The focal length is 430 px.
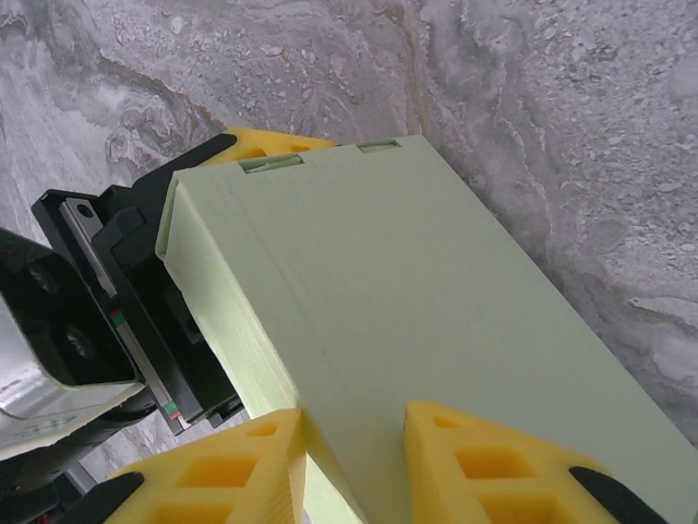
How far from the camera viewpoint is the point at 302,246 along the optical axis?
113 mm

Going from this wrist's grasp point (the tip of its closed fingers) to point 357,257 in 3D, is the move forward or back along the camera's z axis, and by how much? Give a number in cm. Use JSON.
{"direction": "forward", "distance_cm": 2.5}

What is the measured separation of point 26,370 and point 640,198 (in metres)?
0.18

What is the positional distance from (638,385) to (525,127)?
0.10 metres

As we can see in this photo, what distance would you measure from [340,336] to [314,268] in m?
0.02

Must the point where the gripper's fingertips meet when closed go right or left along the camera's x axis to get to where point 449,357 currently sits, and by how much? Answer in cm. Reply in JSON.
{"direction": "right", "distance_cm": 2.5}

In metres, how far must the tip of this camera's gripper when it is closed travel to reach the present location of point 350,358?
0.01

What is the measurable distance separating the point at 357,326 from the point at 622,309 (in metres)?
0.10

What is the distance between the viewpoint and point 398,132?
7.37 inches

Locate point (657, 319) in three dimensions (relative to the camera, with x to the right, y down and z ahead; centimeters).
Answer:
(10.4, 1.9, 14.3)

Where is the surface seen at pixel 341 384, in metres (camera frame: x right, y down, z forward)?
(-0.002, 0.027, 0.095)

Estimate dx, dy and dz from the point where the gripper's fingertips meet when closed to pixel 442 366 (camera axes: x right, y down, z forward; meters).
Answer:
(0.022, -0.009, 0.015)

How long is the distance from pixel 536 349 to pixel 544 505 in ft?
0.24

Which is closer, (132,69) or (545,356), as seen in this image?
(545,356)

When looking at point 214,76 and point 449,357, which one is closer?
point 449,357

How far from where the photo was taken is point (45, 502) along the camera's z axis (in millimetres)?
206

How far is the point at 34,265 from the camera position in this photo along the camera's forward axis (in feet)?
0.35

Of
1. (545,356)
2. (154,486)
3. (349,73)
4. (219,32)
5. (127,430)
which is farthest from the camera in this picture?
(127,430)

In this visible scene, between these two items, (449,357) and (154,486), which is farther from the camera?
(449,357)

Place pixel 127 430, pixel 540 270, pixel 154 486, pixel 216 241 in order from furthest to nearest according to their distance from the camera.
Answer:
1. pixel 127 430
2. pixel 540 270
3. pixel 216 241
4. pixel 154 486

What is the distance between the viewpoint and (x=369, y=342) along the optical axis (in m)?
0.10

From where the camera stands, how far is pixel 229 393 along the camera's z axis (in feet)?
0.47

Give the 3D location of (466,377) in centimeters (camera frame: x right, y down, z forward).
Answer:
(3.0, 3.0, 11.0)

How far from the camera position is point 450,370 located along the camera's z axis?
109 millimetres

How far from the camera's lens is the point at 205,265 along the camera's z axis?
10.8cm

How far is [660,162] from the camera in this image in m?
0.14

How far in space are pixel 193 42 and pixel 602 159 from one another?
0.23 m
